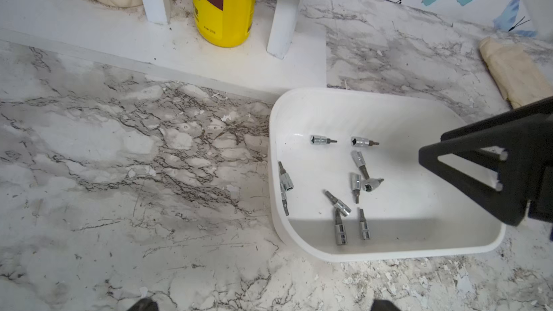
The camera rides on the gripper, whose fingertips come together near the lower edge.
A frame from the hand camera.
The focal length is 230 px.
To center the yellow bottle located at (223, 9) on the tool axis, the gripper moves 4 centimeters to the left and 14 centimeters up.
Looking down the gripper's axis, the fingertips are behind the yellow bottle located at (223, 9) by 24 centimeters.
